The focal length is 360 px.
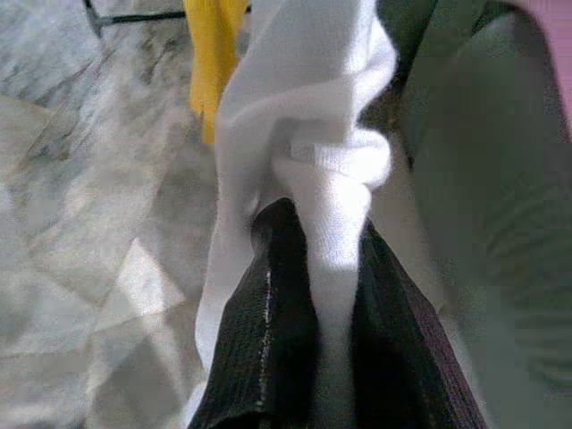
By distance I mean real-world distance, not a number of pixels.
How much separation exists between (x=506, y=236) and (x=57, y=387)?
2.453 ft

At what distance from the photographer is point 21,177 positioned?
78.8cm

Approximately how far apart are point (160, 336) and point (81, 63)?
724 millimetres

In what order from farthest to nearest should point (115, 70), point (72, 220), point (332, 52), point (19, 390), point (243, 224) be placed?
point (115, 70) → point (72, 220) → point (19, 390) → point (243, 224) → point (332, 52)

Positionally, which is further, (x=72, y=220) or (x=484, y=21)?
(x=72, y=220)

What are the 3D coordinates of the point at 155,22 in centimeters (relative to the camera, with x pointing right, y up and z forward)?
(-36.6, 52.8, 101.0)

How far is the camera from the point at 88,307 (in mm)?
683

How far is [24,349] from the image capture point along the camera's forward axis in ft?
2.107

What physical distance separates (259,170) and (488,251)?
524mm

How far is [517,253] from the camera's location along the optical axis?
17.96 inches

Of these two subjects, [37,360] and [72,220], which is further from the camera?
[72,220]

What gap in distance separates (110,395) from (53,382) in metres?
0.101

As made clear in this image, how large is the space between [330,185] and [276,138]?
21 millimetres

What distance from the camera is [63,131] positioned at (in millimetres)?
839

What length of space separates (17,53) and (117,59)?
9.58 inches

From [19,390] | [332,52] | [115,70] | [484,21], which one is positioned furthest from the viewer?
[115,70]

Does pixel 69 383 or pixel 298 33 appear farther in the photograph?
pixel 69 383

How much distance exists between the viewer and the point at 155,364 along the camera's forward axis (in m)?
0.653

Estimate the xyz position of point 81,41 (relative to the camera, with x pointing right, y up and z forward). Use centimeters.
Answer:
(-54.3, 44.9, 95.5)

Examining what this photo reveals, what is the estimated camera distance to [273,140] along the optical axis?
8.0 centimetres

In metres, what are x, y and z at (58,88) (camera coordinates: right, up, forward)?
(-0.560, 0.302, 0.886)

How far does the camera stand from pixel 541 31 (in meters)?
0.409

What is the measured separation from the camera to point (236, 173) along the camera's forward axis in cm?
9.0
